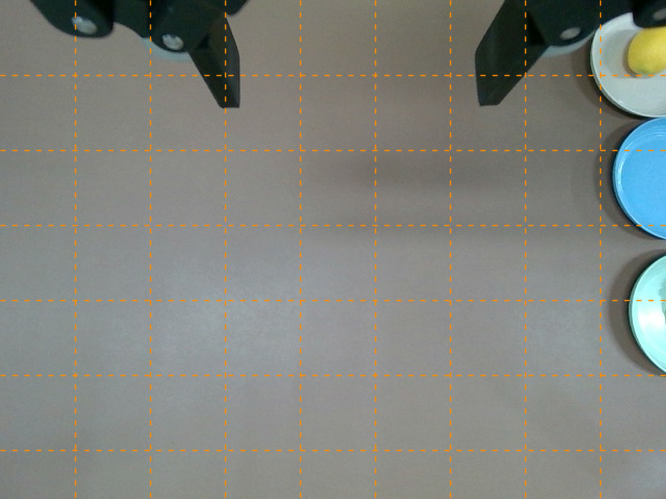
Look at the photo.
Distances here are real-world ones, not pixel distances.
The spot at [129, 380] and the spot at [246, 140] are 15.5 in apart.
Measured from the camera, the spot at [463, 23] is 26.0 in away.
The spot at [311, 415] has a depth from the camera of 23.1 in.
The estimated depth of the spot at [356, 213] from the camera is 24.5 in.
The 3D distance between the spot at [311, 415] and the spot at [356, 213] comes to 12.1 in.
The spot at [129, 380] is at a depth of 22.7 in.
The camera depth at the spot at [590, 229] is 25.2 in.
